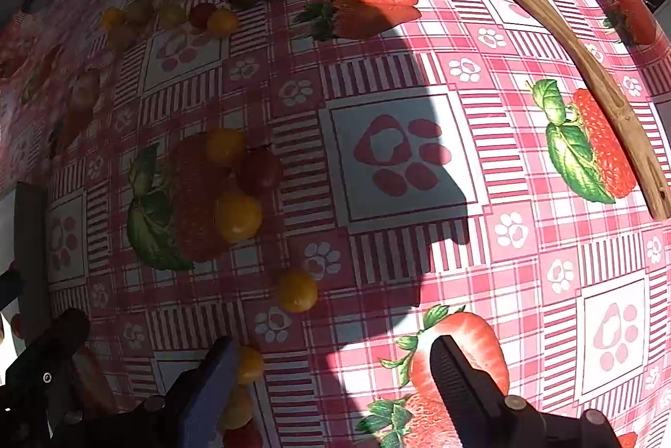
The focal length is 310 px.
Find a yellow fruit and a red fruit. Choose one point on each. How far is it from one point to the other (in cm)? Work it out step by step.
Yellow fruit: pixel (298, 290), depth ≈ 13.4 cm
Red fruit: pixel (473, 335), depth ≈ 13.8 cm
Offset in the image plane ≈ 8.8 cm
Depth offset = 13.8 − 13.4 = 0.4 cm
Total distance = √(offset in the image plane² + depth offset²) = √(8.8² + 0.4²) = 8.8 cm
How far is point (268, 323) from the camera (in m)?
0.15
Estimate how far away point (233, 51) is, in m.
0.16
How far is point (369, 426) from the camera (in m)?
0.14
